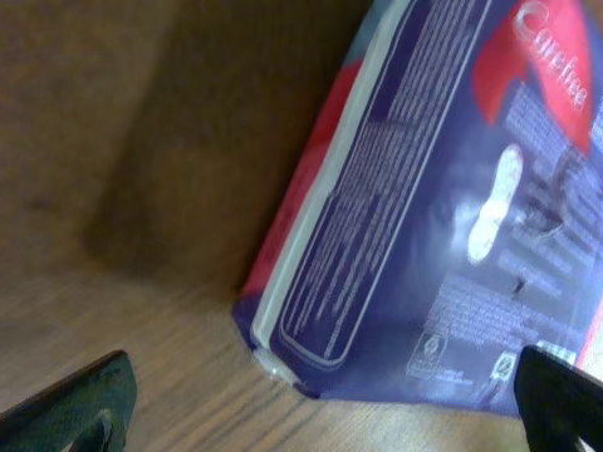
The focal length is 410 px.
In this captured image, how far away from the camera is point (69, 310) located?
0.383 feet

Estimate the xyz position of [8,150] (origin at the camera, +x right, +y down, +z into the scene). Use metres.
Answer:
(-0.072, -0.019, 0.104)

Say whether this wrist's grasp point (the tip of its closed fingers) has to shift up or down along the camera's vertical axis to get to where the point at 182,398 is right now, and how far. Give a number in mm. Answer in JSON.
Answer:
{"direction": "down", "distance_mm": 23}

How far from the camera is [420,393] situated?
0.365 ft

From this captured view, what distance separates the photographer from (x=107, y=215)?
117 mm

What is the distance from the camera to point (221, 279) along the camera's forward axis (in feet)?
0.447

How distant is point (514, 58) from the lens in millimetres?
103

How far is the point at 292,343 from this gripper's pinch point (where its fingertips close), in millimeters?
11

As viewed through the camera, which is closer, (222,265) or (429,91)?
(429,91)

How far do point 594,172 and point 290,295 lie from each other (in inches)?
4.54

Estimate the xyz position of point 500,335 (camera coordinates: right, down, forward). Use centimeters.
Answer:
(6.2, 3.4, 12.3)

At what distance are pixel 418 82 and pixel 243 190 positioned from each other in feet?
0.211

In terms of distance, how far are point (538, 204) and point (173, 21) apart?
4.70 inches

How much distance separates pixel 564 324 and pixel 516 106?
0.087 metres

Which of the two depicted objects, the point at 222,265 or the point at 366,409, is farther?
the point at 366,409

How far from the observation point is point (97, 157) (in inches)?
4.46

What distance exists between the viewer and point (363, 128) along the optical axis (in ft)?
0.333

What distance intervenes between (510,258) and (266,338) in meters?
0.075

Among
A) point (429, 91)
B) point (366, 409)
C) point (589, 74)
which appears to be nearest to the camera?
point (429, 91)

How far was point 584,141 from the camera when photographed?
0.128 meters

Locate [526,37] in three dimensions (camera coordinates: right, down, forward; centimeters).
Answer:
(5.9, -5.0, 10.3)

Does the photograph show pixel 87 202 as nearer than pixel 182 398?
Yes

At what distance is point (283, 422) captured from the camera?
159 mm

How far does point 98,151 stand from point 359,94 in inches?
2.81

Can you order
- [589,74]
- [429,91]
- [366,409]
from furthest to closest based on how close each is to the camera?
[366,409], [589,74], [429,91]

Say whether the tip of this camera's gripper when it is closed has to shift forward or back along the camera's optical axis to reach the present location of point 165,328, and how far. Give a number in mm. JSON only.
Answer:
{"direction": "forward", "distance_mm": 35}

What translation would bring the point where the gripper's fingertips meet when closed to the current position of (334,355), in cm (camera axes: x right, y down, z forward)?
(0.3, -0.3, 0.2)
